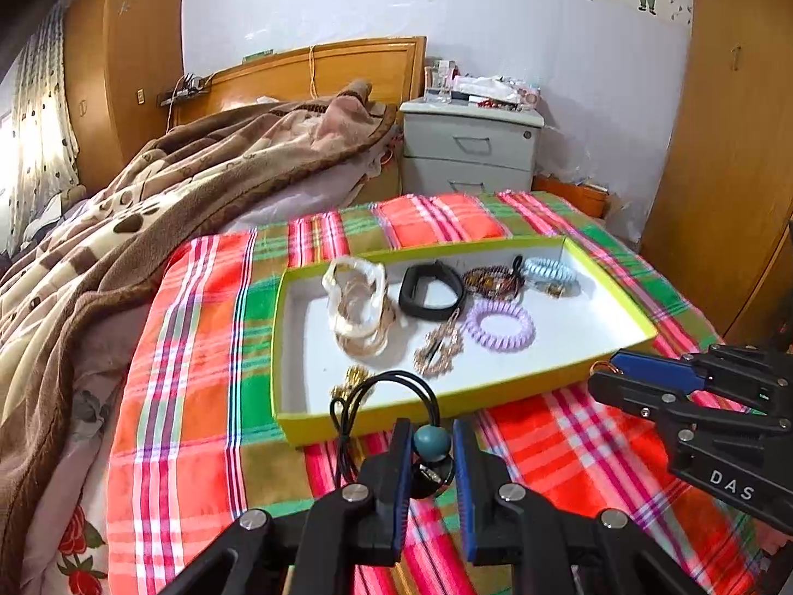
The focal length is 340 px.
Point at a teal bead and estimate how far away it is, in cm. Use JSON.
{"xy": [431, 441], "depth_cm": 10.4}
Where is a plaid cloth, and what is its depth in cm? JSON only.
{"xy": [201, 451], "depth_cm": 17.4}
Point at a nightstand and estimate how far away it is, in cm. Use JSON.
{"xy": [459, 146], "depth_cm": 83.5}
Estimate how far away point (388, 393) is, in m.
0.218
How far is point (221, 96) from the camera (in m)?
1.101
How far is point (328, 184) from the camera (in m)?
0.612
